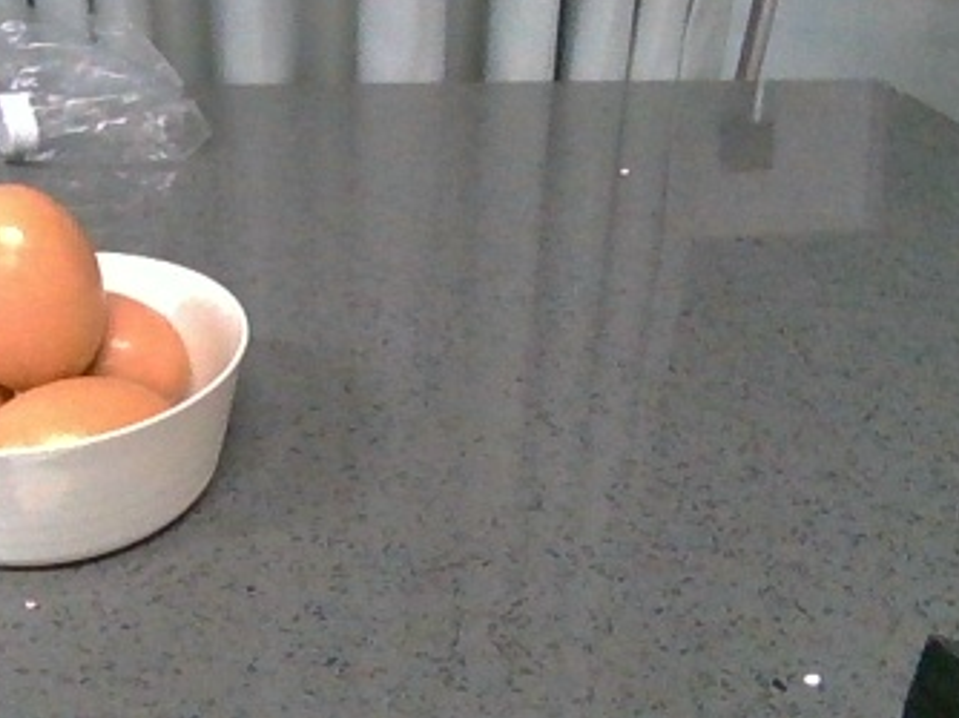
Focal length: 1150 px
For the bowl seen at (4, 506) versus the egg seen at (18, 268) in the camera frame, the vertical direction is down.
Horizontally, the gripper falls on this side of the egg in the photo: right
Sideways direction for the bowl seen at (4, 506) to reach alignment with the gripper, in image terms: right.
